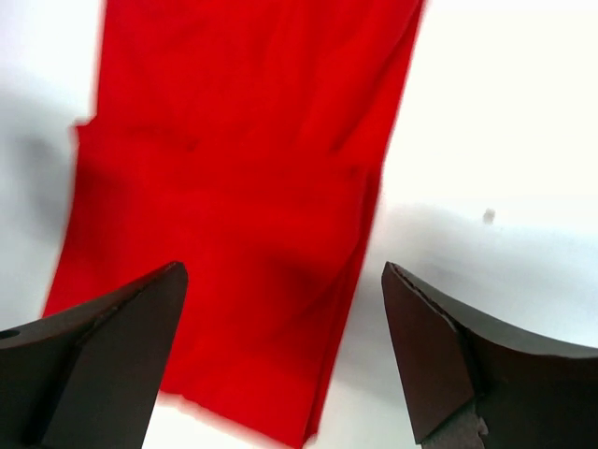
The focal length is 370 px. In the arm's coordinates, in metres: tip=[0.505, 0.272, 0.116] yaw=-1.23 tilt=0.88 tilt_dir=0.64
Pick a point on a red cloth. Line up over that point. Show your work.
Red cloth: at (235, 137)
Where the gripper would land: (333, 249)
Offset right in the image: about -0.070 m
Offset up in the image: about 0.072 m
Image right, in the arm's axes = (cos(yaw), sin(yaw)) = (cos(-1.23), sin(-1.23)) = (0.334, -0.942)
Image up, in the arm's axes = (-sin(yaw), cos(yaw)) = (0.942, 0.334)
Move = offset right * image right + offset up * image up = -0.070 * (0.334, -0.942) + 0.072 * (0.942, 0.334) = (0.044, 0.090) m
Goal = tip + move = (0.505, 0.272) + (0.044, 0.090) = (0.549, 0.362) m
Length of the move = sqrt(0.044^2 + 0.090^2) = 0.100 m
Lined up already (within 0.02 m)? 0.100 >= 0.02, so no
